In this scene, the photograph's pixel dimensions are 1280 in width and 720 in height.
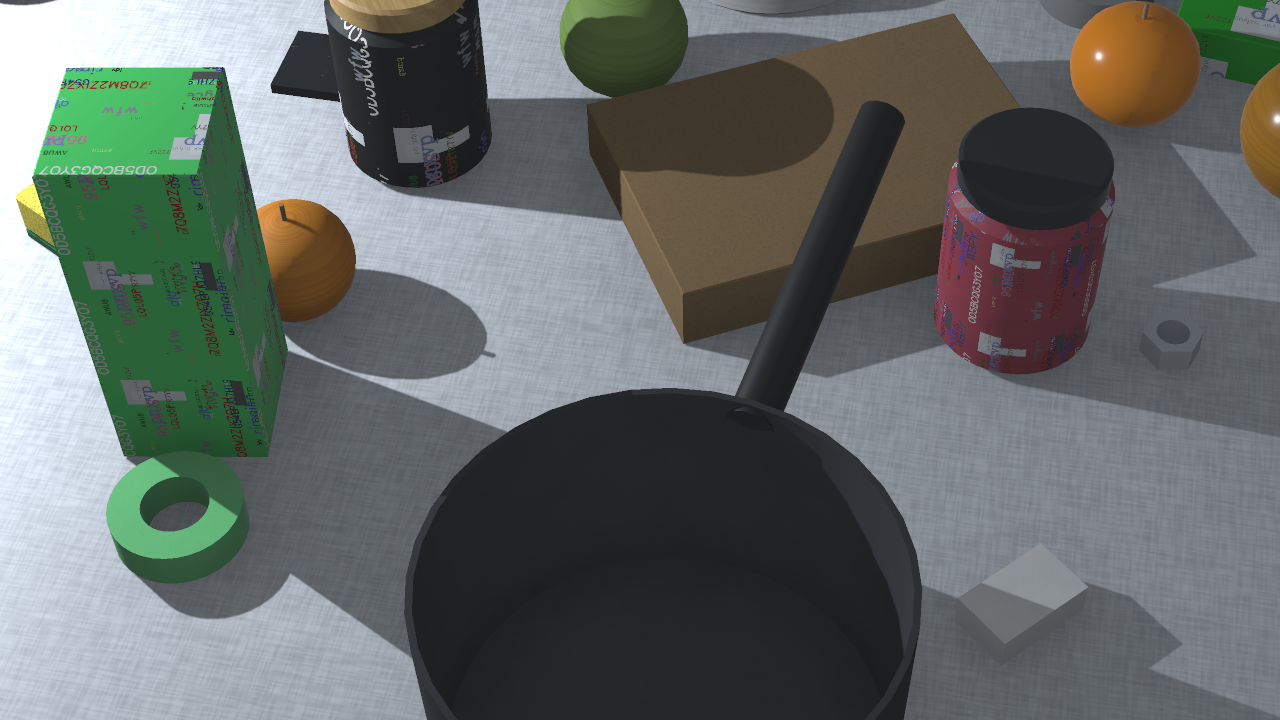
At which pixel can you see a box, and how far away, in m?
[770,160], 1.083 m

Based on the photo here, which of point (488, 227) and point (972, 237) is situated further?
point (488, 227)

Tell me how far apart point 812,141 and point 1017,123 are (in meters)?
0.14

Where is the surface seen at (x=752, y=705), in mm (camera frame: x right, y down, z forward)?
(48, 149, 902)

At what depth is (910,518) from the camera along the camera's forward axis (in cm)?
97.2

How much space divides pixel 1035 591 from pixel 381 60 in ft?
1.37

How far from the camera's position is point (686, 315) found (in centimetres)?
103.3

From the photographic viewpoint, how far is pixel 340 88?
43.24 inches

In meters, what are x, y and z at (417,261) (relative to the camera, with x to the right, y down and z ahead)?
(-0.116, -0.051, 1.092)

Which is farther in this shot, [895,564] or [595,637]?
[595,637]

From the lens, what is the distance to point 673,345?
1.05 m

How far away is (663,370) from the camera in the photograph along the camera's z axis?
1037mm

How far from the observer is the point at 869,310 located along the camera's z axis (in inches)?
41.76

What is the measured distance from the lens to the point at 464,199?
1122 mm

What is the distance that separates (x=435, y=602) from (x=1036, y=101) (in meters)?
0.49

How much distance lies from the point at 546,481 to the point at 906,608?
16.7cm

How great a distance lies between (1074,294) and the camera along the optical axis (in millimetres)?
988

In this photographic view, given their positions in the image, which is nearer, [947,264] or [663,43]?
[947,264]
